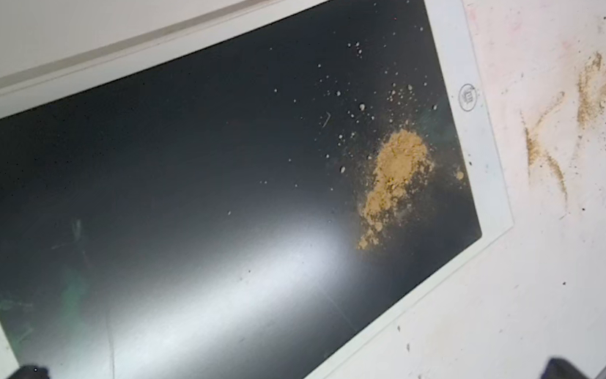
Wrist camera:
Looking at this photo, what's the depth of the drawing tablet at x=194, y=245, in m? 0.193 meters
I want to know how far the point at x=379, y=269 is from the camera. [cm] 24.3 centimeters
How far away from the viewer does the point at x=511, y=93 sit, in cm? 28.0 centimeters
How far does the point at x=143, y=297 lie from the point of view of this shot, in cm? 18.6 centimeters
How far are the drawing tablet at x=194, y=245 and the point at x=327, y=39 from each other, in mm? 98 millimeters
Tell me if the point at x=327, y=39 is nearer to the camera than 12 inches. yes
